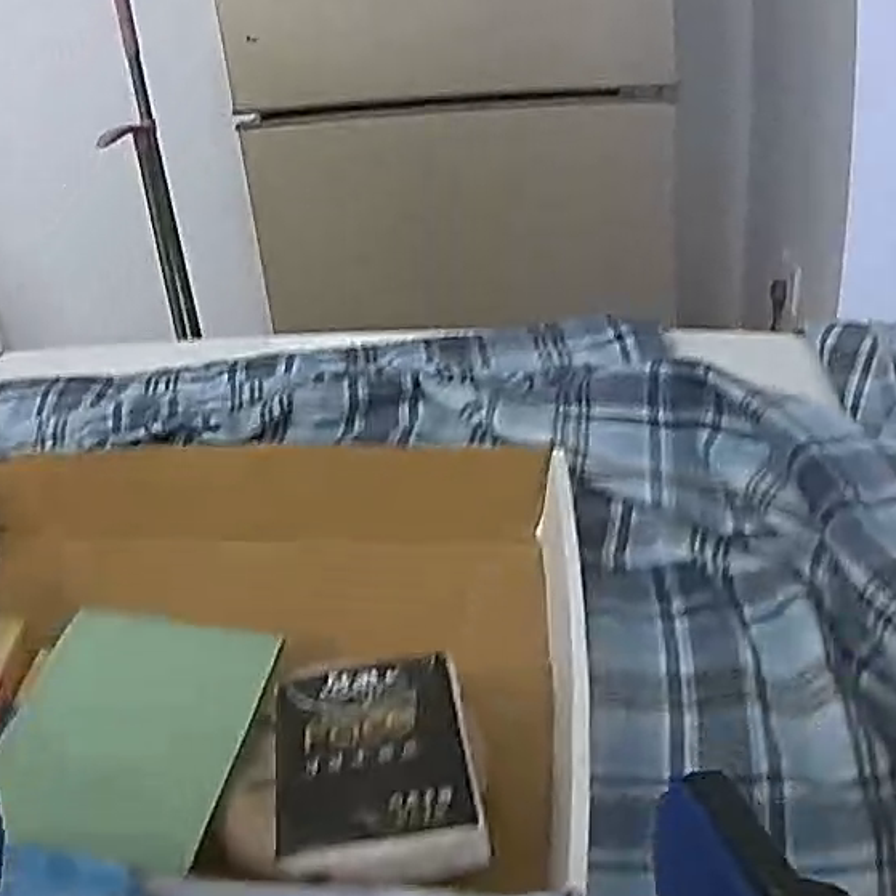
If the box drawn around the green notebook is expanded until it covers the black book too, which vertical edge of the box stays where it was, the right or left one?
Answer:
left
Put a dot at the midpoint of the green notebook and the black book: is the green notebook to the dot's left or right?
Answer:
left
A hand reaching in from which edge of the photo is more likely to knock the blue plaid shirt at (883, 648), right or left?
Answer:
right
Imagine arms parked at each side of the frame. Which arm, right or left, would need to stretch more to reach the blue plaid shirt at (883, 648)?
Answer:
left
